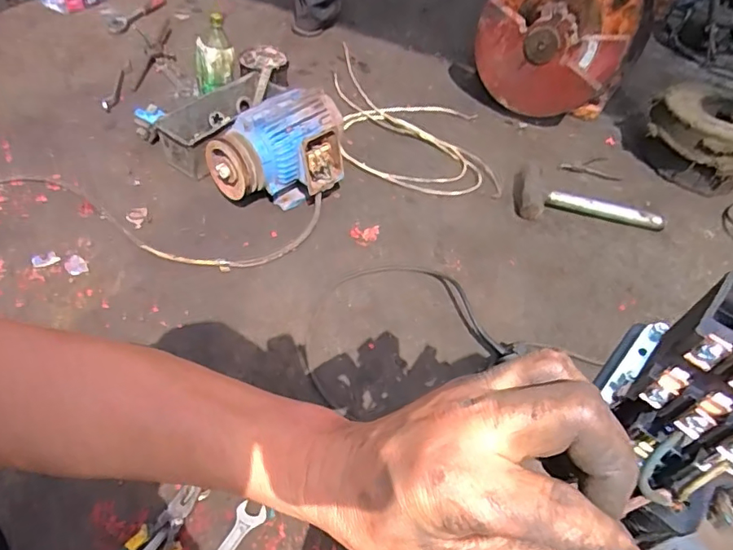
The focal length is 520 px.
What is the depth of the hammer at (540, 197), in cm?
117.4
